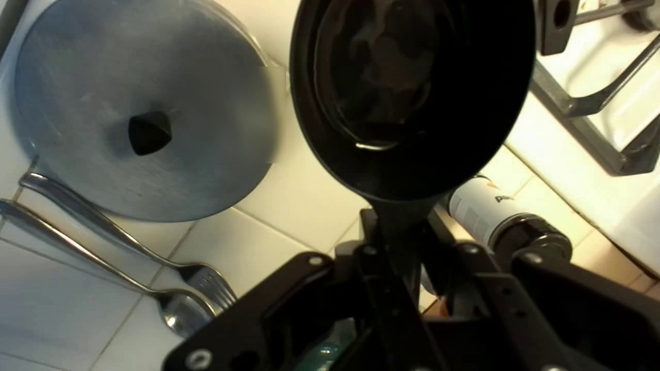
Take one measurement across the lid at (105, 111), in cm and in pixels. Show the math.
Physical size ≈ 17.2 cm
Edges: (9, 111), (282, 111)
Apparent size = 282 − 9 = 273 px
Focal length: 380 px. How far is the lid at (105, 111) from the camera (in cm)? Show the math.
Depth = focal length × physical size / apparent size = 380 × 17.2 / 273 = 23.9 cm
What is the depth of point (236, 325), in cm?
9.1
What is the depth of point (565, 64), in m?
0.32
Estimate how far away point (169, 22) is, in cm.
21.2
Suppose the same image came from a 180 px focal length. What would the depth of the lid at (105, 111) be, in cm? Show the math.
Depth = focal length × physical size / apparent size = 180 × 17.2 / 273 = 11.3 cm
